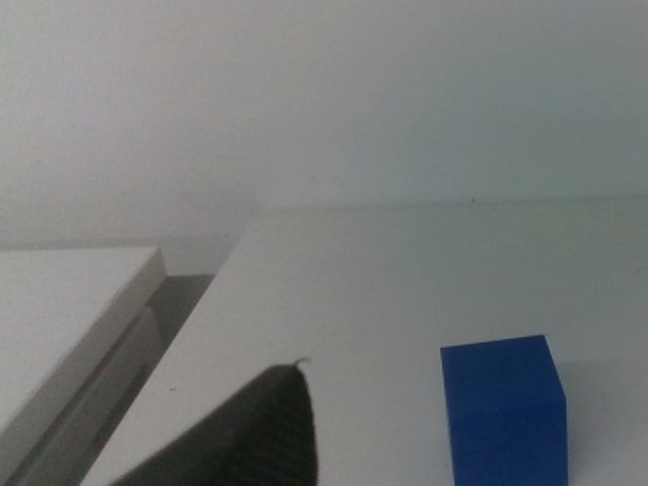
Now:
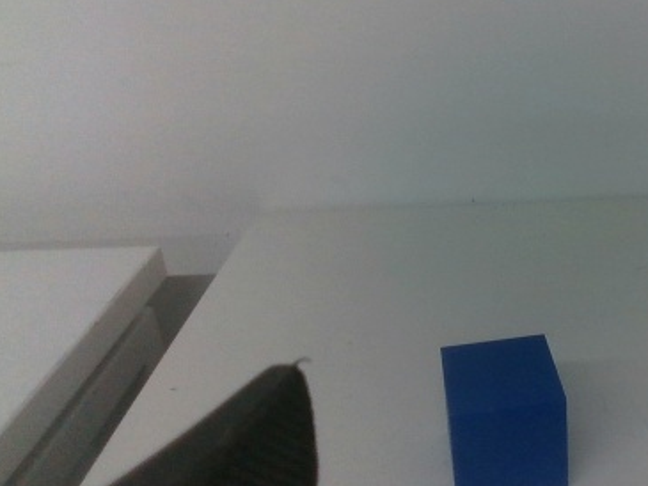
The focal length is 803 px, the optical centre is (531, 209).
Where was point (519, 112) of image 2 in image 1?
[519, 112]
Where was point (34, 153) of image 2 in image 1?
[34, 153]
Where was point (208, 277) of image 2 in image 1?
[208, 277]
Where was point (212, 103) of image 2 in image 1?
[211, 103]
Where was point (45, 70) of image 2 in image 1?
[44, 70]
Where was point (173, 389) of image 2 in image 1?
[172, 389]
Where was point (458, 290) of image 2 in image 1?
[458, 290]
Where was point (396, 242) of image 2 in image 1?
[396, 242]
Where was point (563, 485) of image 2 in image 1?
[563, 485]
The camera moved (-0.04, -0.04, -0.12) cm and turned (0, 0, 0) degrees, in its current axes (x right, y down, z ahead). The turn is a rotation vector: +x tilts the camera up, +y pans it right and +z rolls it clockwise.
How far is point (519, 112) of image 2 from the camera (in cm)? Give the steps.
Same point in image 1: (519, 112)
Lens distortion: small
With the camera's turn undone = (519, 112) rotated by (0, 0, 0) degrees = (519, 112)
Disparity in x = 519 - 519 = 0 px, too small to triangulate
Depth by eye ~ 60.4 cm
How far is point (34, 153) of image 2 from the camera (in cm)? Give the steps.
Same point in image 1: (34, 153)
Lens distortion: small
With the camera's turn undone = (34, 153) rotated by (0, 0, 0) degrees = (34, 153)
Disparity in x = 34 - 34 = 0 px, too small to triangulate
Depth by eye ~ 60.7 cm
